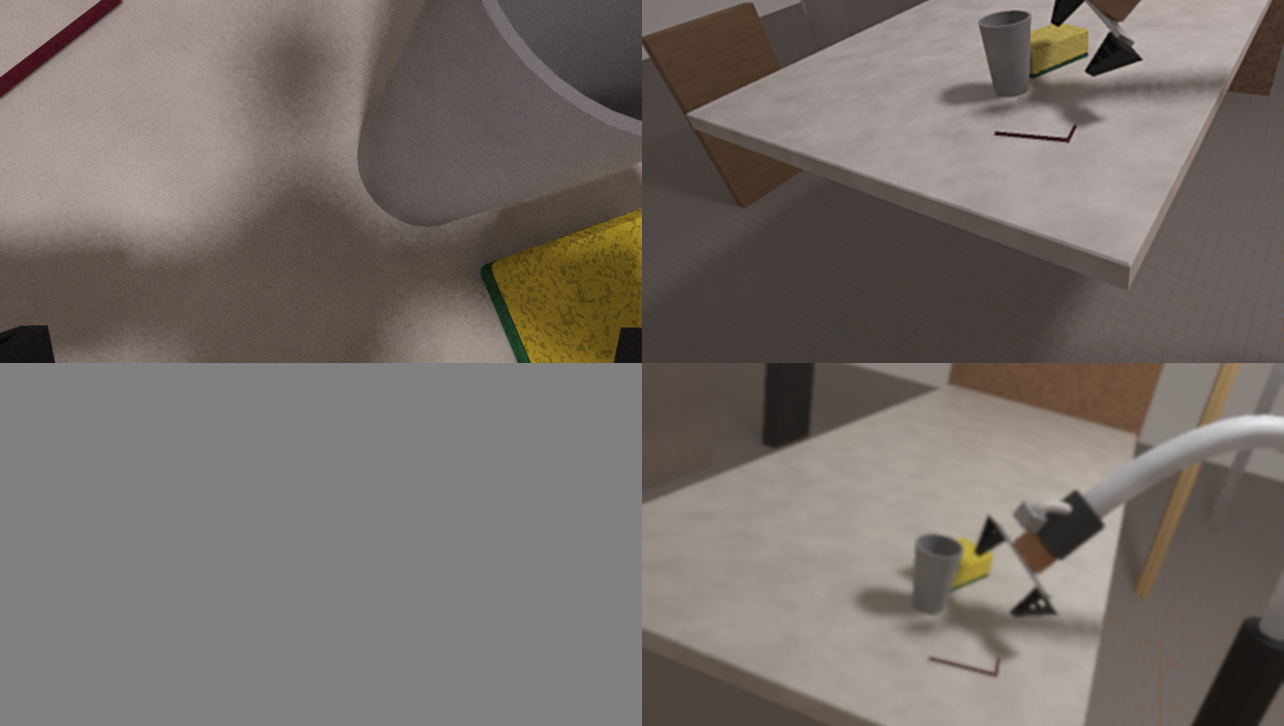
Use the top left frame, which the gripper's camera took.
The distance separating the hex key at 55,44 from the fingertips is 13.2 cm.
